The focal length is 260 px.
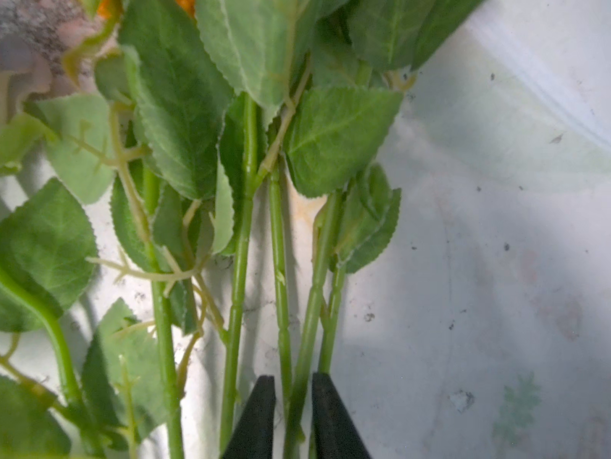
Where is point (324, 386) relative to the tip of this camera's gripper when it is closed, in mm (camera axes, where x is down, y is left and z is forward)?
(-5, -13, -9)

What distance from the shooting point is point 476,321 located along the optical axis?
13.3cm

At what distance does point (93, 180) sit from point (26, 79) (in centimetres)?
4.3

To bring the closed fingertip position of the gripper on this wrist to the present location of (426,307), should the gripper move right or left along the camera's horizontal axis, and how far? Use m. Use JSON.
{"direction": "right", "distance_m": 0.064}

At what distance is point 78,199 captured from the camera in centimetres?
9.7

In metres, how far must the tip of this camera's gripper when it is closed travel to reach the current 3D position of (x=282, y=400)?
0.021

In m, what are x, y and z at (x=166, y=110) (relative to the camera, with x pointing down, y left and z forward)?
(-0.031, 0.039, 0.070)

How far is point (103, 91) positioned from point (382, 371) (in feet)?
0.476

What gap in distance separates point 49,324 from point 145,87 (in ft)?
0.271

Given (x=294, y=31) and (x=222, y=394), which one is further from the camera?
(x=222, y=394)

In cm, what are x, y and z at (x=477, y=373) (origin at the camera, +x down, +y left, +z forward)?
(6.6, -8.4, 13.1)

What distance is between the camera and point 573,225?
5.88 inches

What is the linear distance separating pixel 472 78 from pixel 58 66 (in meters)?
0.191

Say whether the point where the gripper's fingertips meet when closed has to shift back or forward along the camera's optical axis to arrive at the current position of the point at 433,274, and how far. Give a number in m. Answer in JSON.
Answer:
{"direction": "forward", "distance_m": 0.037}

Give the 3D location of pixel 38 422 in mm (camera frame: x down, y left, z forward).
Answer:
(59, 88, 76)

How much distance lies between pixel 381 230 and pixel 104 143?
0.111m

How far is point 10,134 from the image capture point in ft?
0.260

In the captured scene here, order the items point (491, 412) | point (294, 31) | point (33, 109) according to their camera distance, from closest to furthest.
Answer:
1. point (294, 31)
2. point (33, 109)
3. point (491, 412)

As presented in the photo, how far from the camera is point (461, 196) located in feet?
0.447

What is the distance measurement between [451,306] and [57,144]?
17.6cm

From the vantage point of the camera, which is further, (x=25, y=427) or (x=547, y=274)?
(x=547, y=274)

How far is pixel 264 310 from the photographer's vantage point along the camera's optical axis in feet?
0.365

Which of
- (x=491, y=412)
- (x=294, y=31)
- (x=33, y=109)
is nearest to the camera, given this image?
(x=294, y=31)

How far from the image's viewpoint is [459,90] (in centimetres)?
14.0

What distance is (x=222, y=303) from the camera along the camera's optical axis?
107 mm

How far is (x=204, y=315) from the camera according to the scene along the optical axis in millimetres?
102
